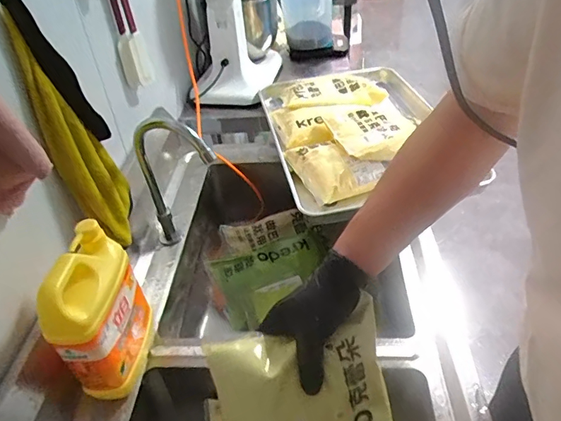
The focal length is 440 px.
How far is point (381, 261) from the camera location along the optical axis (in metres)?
0.480

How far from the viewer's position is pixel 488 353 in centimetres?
145.1

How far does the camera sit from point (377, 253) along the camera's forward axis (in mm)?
475

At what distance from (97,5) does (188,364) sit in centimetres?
60.7

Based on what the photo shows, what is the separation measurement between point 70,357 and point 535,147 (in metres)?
0.536

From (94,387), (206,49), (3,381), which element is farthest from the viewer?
(206,49)

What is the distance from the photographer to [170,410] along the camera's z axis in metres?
0.693

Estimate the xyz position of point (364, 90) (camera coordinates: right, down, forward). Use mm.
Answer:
(214, -308, 1137)

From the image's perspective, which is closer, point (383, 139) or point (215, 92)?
point (383, 139)

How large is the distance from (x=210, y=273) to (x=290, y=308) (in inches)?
19.17

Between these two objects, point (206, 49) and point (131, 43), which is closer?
point (131, 43)

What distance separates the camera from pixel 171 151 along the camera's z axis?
1063 millimetres

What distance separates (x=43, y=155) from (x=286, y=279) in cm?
55.6

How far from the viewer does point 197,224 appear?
3.386 ft

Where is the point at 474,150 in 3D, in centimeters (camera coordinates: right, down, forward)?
(20.5, -6.4, 47.1)

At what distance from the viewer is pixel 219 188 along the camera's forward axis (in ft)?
3.450

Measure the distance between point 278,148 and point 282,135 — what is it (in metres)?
0.035

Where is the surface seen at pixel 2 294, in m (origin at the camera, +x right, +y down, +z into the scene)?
(-0.330, 0.099, 0.527)

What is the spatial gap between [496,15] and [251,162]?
30.56 inches

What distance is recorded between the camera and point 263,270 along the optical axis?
95.4 centimetres

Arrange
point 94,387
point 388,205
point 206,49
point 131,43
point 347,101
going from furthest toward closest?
point 206,49 → point 347,101 → point 131,43 → point 94,387 → point 388,205

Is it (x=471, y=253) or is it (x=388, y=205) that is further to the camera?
(x=471, y=253)

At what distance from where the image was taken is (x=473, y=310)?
61.20 inches
